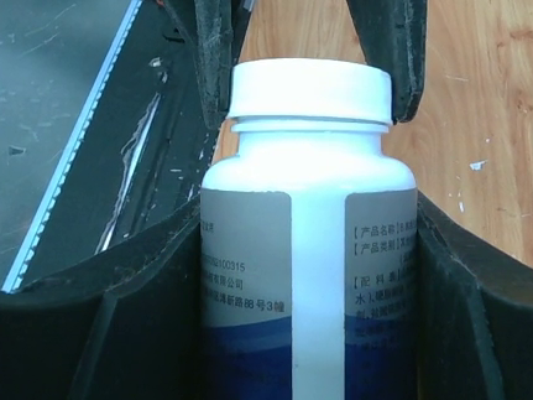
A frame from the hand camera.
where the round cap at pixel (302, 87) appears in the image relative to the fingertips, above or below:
above
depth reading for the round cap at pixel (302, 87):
0.096 metres
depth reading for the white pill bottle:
0.089 metres
